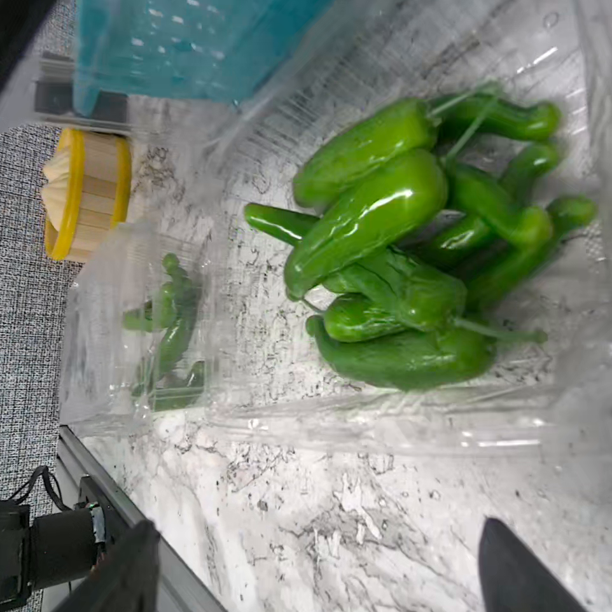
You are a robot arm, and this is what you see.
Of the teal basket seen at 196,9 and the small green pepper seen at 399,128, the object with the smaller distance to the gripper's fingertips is the small green pepper.
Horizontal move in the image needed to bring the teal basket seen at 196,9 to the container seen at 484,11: right.
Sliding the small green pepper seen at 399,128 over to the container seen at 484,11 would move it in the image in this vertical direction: up.
